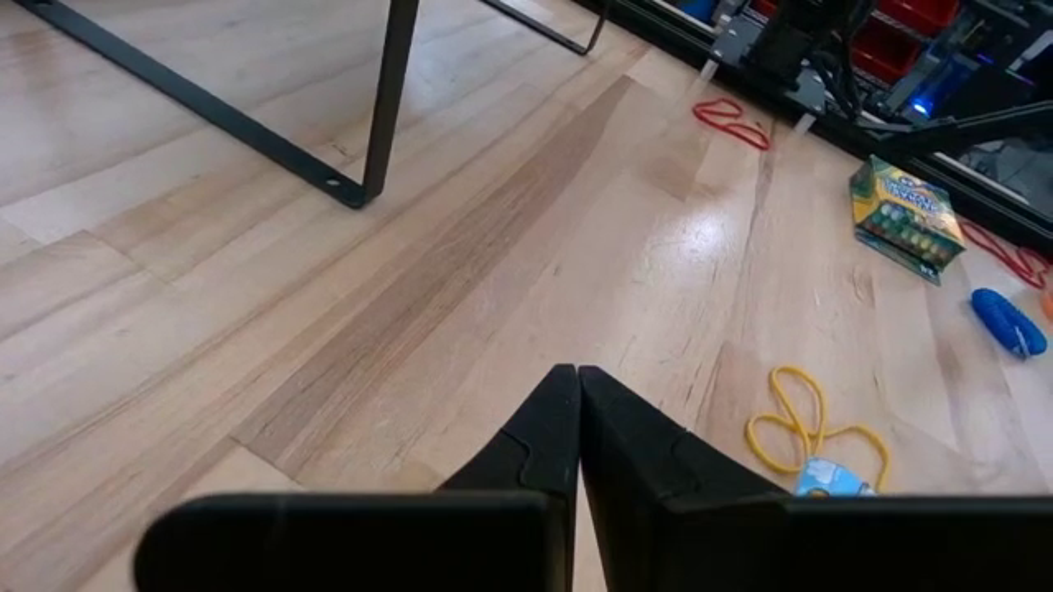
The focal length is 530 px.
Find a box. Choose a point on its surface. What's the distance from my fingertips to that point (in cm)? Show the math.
Where the fingertips would meet: pixel (580, 393), depth ≈ 11.0 cm
Box: pixel (905, 219), depth ≈ 39.4 cm
Ahead = object depth - fingertip depth = 39.4 - 11.0 = 28.4 cm
Right of the fingertips ≈ 27.0 cm
Down from the fingertips ≈ -8.0 cm
Distance = √(ahead² + right² + down²) = √(28.4² + 27.0² + (-8.0)²) = 40.0 cm
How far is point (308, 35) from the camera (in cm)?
32.3
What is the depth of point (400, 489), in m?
0.161
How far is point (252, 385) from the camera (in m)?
0.167
